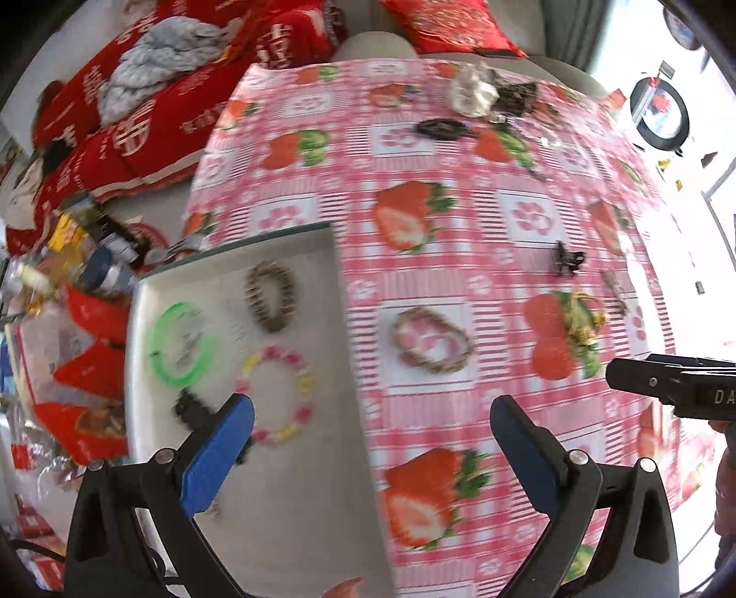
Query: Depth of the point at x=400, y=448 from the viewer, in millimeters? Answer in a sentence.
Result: Along the camera's viewing axis, the point at x=400, y=448 is 189 mm out.
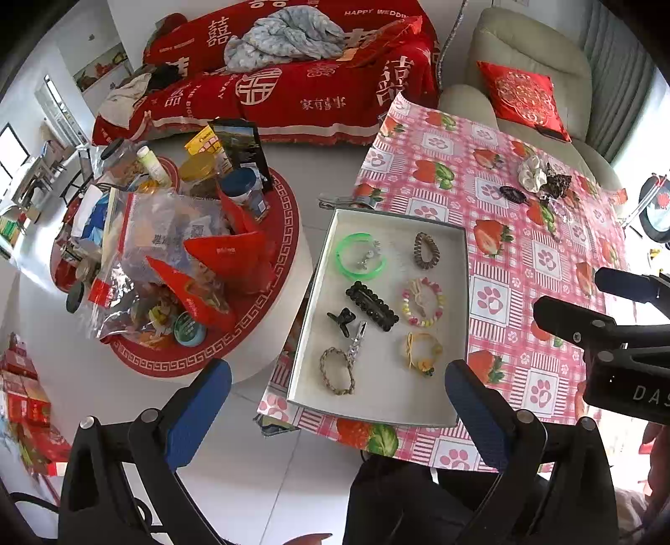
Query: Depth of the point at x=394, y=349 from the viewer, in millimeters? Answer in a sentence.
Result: Along the camera's viewing axis, the point at x=394, y=349 is 327 mm out.
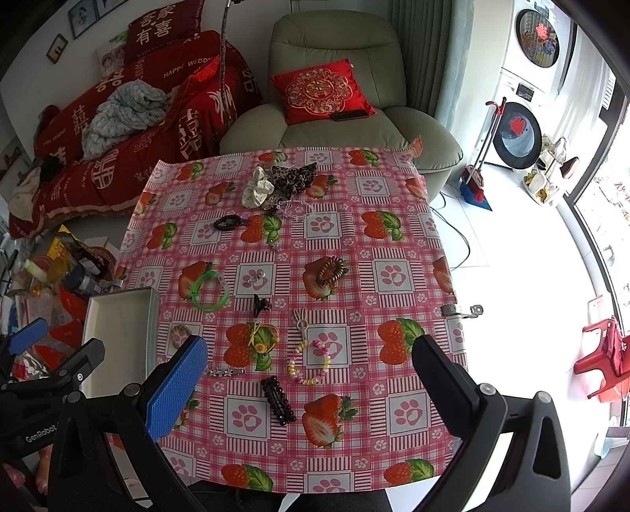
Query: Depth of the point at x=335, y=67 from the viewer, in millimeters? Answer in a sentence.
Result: Along the camera's viewing axis, the point at x=335, y=67 is 904 mm out.
